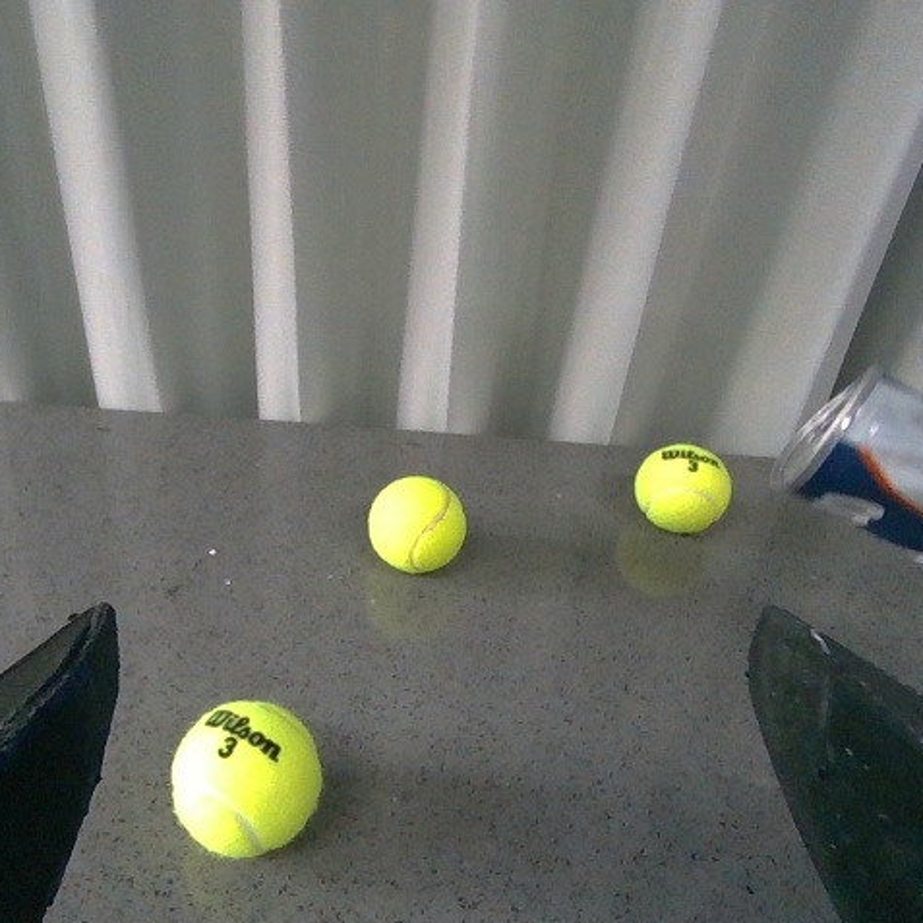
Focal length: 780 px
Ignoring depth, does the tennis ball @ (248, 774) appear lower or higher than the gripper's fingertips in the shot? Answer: lower
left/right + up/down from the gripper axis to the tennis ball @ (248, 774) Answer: left: 2.2 inches, down: 8.1 inches
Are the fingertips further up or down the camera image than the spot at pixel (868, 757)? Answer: up
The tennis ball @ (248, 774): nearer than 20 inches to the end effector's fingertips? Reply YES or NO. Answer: YES
